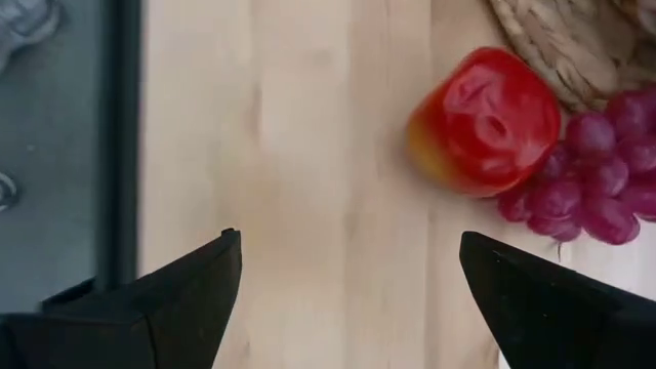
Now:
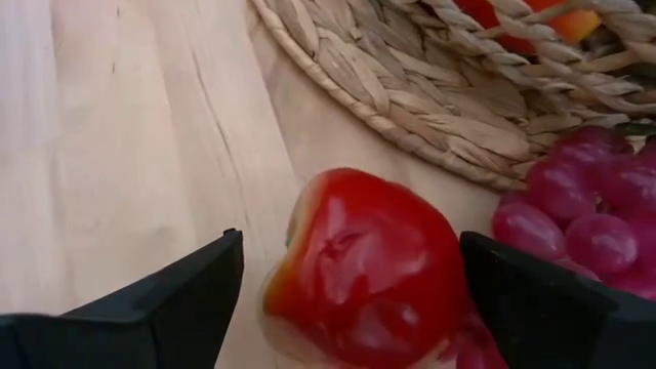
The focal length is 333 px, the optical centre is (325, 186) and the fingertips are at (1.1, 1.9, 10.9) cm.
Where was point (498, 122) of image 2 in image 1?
[604, 58]
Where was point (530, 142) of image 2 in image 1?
[619, 85]
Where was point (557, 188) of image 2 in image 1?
[630, 113]
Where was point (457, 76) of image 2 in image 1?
[594, 7]
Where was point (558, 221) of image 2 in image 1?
[617, 134]
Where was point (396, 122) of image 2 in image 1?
[525, 30]
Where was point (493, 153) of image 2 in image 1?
[587, 82]
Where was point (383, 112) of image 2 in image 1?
[520, 18]
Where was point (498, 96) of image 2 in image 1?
[615, 37]
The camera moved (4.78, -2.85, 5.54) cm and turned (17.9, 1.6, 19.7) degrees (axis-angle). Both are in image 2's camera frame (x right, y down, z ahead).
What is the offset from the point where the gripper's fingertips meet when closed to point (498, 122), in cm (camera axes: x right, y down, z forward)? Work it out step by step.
Same point in image 1: (604, 58)
Lens distortion: small
Corrected for the turn = (604, 58) rotated by (-17.9, -1.6, -19.7) degrees = (527, 94)
Shift in x = 527 - 498 = 29 px
Pixels from centre = 527 - 325 = 202 px
Depth = (focal length × move right - pixels from centre × move ahead) / shift = (333 × 4.78 - 202 × 5.54) / 29 = (1591.74 - 1119.08) / 29 = 472.66 / 29 = 16.3 cm
Right of the camera = (x - centre x) × depth / focal length = (498 - 325) × 16.3 / 333 = 8.5 cm
Down from the camera = (y - centre y) × depth / focal length = (122 - 186) × 16.3 / 333 = -3.1 cm
Offset = (right, down, depth) - fingertips = (8.5, -3.1, 16.3) - (1.1, 1.9, 10.9) = (7.4, -5.0, 5.4) cm
Would the fingertips close on that exact spot? no
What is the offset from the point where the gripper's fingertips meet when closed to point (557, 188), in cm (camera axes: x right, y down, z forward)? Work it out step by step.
Same point in image 1: (630, 113)
Lens distortion: small
Corrected for the turn = (630, 113) rotated by (-17.9, -1.6, -19.7) degrees = (574, 128)
Shift in y = 128 - 188 = -60 px
Pixels from centre = 128 - 186 = -58 px
Depth = (focal length × move down - pixels from centre × move ahead) / shift = (333 × (-2.85) - (-58) × 5.54) / (-60) = (-949.05 - (-321.32)) / (-60) = -627.73 / (-60) = 10.5 cm
Right of the camera = (x - centre x) × depth / focal length = (557 - 325) × 10.5 / 333 = 7.3 cm
Down from the camera = (y - centre y) × depth / focal length = (188 - 186) × 10.5 / 333 = 0.1 cm
Offset = (right, down, depth) - fingertips = (7.3, 0.1, 10.5) - (1.1, 1.9, 10.9) = (6.2, -1.8, -0.4) cm
Would the fingertips close on that exact spot? no
